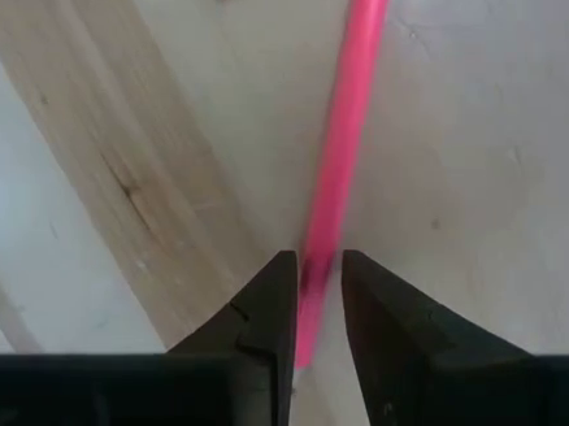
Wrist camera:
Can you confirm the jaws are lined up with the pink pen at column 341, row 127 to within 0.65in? No
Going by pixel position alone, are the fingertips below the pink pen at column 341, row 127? Yes
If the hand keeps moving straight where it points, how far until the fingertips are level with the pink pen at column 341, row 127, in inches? About 0.2in
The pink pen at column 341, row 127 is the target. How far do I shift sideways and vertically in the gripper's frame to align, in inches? Right by 0.2in, then up by 1.4in
